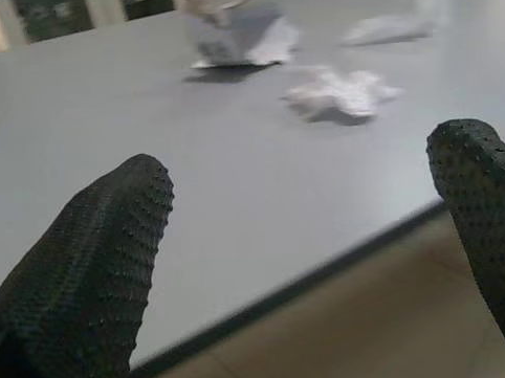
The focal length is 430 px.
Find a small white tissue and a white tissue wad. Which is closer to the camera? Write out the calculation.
Small white tissue: at (356, 94), depth ≈ 37.2 cm
White tissue wad: at (251, 21), depth ≈ 55.3 cm
Compare the depths: 37.2 < 55.3
Closer: small white tissue
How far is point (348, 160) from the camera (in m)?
0.304
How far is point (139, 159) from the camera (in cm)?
9.3
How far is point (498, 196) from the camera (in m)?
0.074
